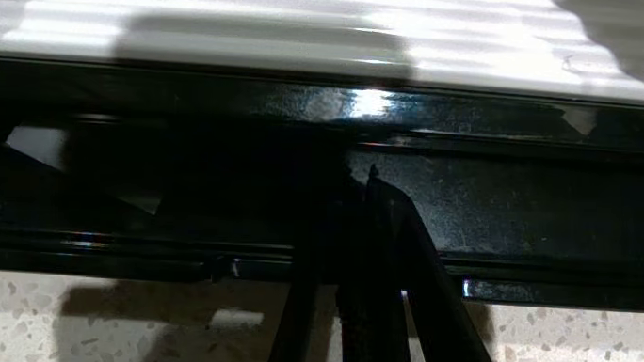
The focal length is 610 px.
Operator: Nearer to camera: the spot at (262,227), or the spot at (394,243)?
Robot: the spot at (394,243)
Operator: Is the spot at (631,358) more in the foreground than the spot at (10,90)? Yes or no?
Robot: no
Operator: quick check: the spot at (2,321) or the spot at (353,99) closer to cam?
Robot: the spot at (353,99)
